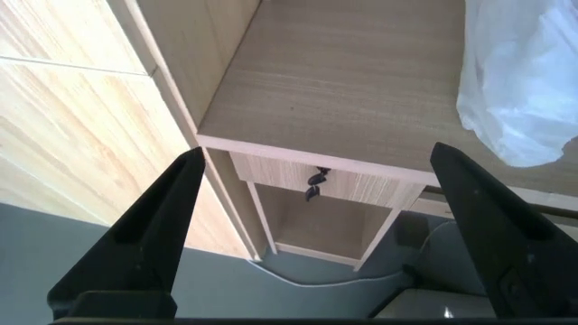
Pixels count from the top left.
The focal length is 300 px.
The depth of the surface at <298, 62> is 476 millimetres.
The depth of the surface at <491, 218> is 91 millimetres.
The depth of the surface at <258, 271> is 1020 millimetres.
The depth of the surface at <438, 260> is 1009 millimetres.
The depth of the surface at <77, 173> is 593 millimetres.
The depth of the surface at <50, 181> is 672 millimetres.
